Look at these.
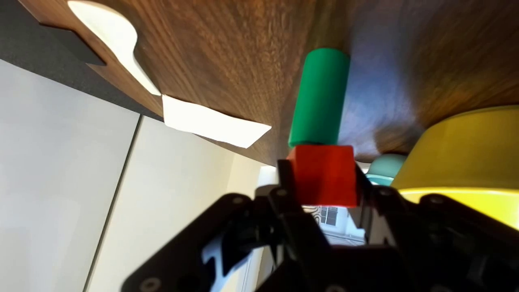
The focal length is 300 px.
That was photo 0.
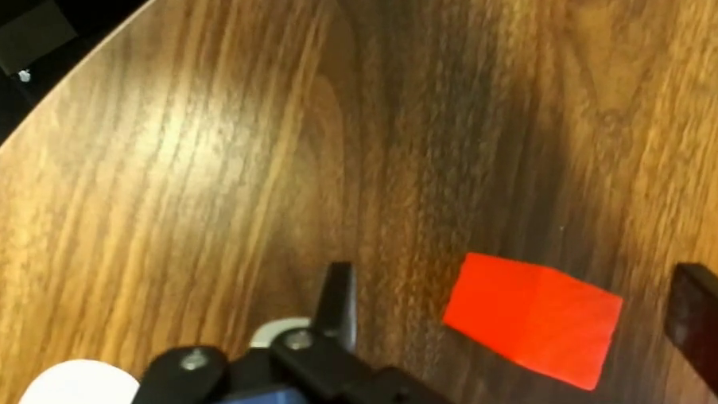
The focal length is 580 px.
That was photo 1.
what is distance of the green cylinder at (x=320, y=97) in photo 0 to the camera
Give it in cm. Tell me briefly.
Roughly 17.4cm.
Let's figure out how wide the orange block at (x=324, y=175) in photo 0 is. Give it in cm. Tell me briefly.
3.0cm
